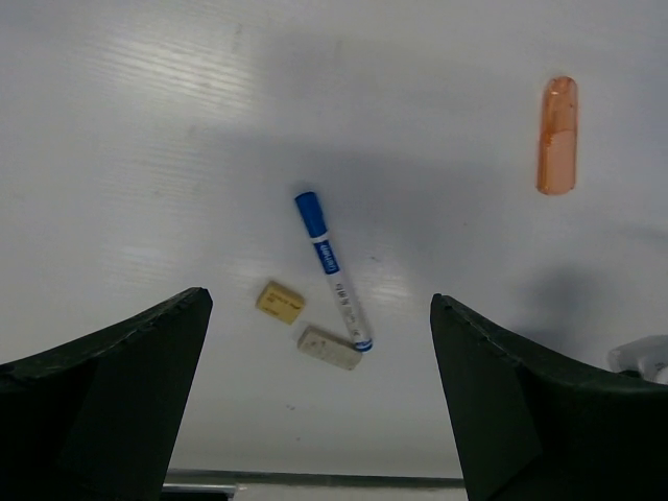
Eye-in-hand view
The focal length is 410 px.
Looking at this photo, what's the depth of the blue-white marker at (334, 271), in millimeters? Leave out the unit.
314
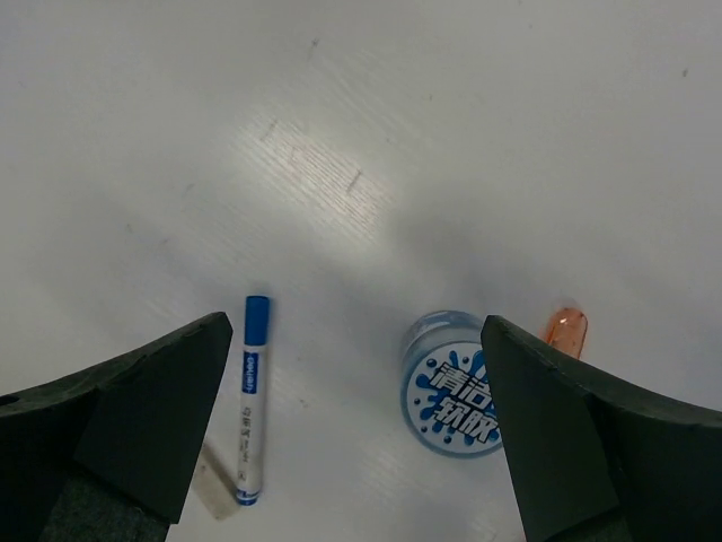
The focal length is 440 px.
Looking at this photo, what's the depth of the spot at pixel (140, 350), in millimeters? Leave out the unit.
108
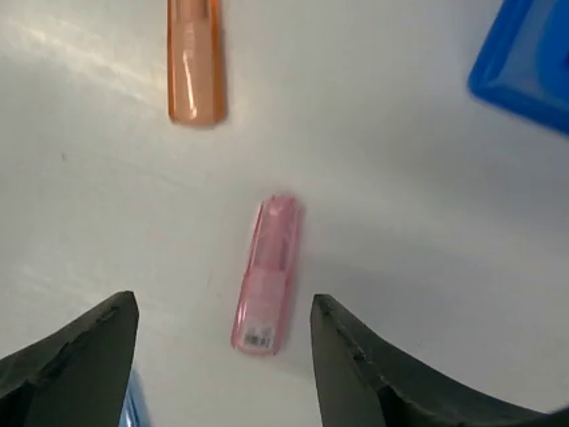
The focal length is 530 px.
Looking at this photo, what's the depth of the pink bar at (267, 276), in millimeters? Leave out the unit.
273
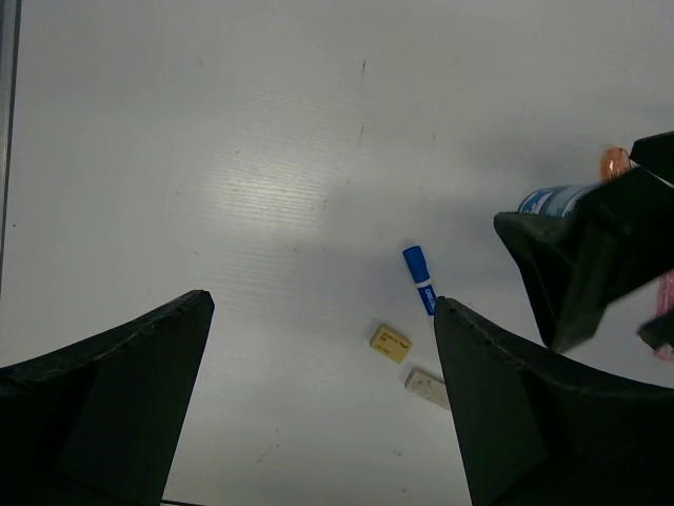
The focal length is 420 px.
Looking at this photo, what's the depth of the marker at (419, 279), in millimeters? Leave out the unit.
369
